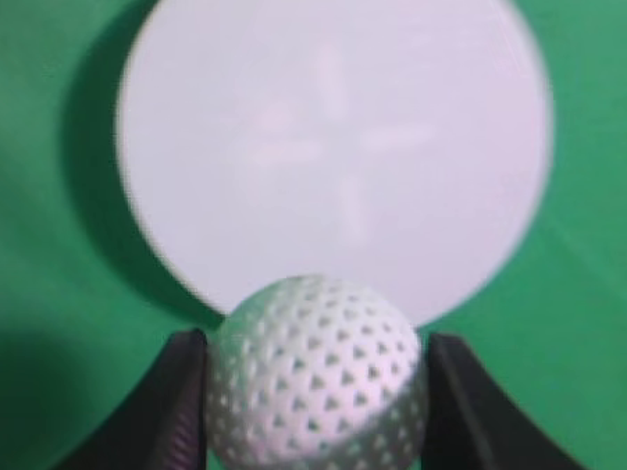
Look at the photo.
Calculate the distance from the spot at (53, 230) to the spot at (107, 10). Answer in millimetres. Roughly 67 mm.
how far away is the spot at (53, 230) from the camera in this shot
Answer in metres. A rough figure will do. I'd estimate 0.21 m.
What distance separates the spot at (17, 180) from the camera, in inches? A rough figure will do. It's roughly 8 in from the lens.
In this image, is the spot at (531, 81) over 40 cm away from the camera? No.
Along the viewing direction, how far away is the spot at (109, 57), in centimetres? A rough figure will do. I'd say 20 cm.
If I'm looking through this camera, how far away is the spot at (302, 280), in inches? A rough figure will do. Depth: 5 in.
